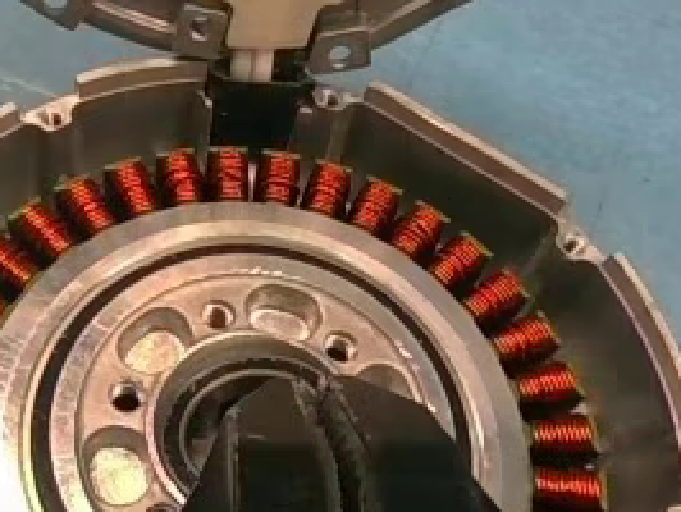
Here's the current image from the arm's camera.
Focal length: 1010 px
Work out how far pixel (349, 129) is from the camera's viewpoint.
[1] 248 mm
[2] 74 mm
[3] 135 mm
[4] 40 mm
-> 3
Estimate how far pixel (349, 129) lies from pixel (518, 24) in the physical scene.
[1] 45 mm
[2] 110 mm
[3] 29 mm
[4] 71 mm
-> 4
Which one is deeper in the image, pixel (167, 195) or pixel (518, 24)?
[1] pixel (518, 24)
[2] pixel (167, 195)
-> 1
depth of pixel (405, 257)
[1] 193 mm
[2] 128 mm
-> 2
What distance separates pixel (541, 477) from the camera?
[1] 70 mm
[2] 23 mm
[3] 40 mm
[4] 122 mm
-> 4
